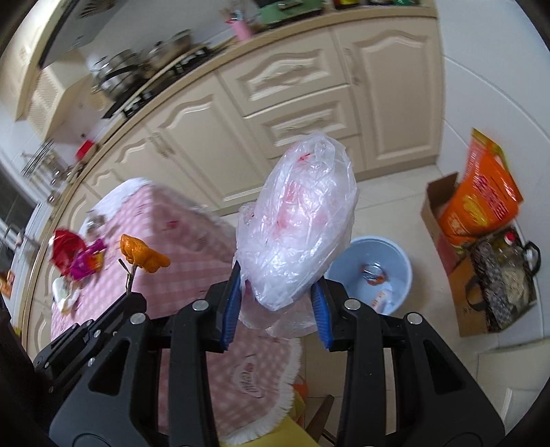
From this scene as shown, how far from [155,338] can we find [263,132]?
2.705ft

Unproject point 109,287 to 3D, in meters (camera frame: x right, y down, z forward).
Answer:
(-0.220, 0.101, 0.202)

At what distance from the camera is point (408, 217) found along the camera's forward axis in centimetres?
81.6

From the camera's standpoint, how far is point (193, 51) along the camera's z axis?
67.7 cm

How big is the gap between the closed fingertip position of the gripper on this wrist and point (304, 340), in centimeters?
75.0

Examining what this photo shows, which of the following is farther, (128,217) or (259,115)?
(259,115)

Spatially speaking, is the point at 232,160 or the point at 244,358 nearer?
the point at 244,358

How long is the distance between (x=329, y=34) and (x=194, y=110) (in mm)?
557

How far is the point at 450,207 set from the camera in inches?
22.49

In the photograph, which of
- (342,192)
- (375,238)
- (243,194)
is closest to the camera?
(342,192)

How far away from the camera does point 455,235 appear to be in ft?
1.809

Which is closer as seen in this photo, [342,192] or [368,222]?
[342,192]

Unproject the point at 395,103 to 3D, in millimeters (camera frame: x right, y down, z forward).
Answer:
(460, -417, 650)

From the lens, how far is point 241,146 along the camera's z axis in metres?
0.860

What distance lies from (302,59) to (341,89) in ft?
0.582

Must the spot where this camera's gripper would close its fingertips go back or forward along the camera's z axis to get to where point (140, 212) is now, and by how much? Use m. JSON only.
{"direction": "forward", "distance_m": 0.138}

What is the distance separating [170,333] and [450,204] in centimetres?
84.0

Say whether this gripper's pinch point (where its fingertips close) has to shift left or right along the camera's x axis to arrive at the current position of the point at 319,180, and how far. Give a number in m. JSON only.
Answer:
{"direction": "right", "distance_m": 0.017}

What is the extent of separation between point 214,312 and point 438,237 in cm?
80.5

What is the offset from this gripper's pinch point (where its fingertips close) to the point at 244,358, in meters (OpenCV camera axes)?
(-0.051, 0.191, 0.139)

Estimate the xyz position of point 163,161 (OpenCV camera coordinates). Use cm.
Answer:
(-55.2, -24.4, 91.2)

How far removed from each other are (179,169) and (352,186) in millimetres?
1027

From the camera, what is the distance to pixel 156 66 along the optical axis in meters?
0.670

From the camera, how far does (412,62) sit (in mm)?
495

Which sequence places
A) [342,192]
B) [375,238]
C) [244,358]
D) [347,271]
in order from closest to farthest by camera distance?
1. [342,192]
2. [244,358]
3. [375,238]
4. [347,271]

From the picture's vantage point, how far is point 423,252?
27.70 inches

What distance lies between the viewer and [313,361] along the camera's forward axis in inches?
25.31
